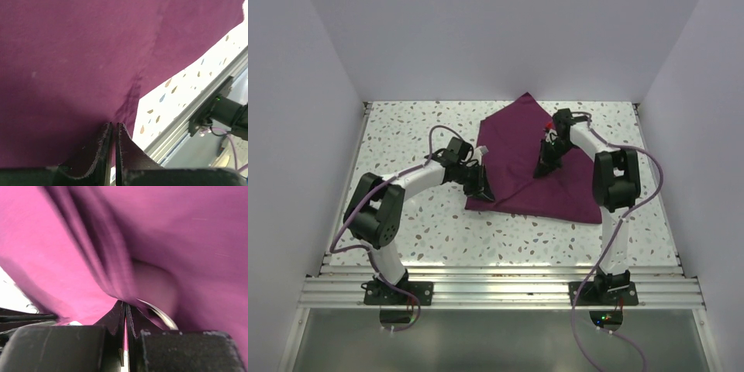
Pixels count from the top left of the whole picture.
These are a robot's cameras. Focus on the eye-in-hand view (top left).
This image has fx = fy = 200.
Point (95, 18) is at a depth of 0.122 m.
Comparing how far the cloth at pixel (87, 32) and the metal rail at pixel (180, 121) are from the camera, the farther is the metal rail.
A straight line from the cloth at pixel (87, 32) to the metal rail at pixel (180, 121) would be 0.349 m long.
